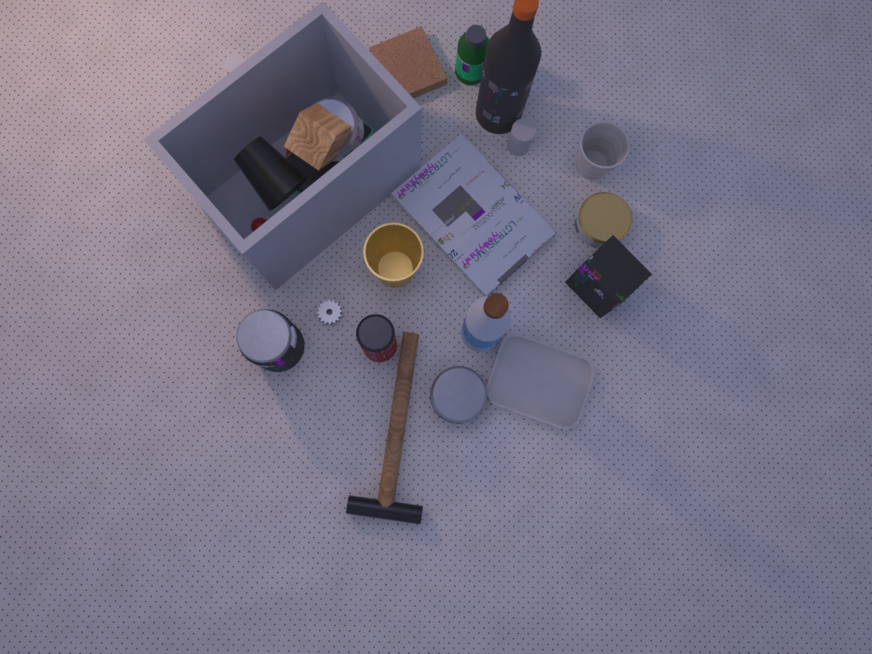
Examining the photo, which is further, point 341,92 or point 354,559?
point 341,92

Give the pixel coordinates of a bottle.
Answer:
(486,322)

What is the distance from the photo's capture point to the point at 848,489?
1102mm

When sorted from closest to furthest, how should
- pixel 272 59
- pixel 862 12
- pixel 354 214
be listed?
pixel 272 59
pixel 354 214
pixel 862 12

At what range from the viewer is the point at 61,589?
1.047 metres

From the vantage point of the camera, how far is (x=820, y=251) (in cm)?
116.1

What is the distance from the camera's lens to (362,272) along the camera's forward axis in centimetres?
113.3

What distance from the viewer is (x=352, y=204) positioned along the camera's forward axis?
3.467 feet

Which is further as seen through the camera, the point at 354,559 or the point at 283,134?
the point at 283,134

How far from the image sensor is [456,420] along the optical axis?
1.067 metres

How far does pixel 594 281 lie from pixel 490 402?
0.239m

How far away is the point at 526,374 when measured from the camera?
111.3cm

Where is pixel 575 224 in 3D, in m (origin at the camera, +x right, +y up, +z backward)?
(0.221, 0.163, -1.148)

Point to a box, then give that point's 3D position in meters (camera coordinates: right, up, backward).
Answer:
[411,62], at (-0.039, 0.428, -1.168)

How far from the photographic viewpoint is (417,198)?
1134 mm

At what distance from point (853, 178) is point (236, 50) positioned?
1.031m

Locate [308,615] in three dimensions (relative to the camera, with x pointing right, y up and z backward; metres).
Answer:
(-0.185, -0.419, -1.051)

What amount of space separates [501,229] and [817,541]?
0.671 m

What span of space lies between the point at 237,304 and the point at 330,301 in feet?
0.478
